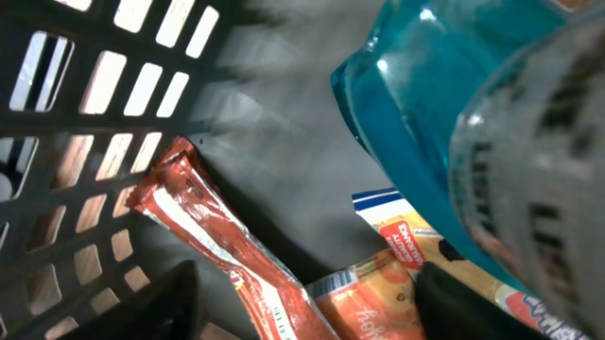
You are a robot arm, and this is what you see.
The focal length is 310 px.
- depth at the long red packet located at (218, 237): 17.0 cm
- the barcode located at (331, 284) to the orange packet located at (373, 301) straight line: 2.6 cm
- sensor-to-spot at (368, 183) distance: 18.4 cm
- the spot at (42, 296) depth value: 13.5 cm
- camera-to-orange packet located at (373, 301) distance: 17.2 cm
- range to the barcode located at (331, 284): 18.1 cm
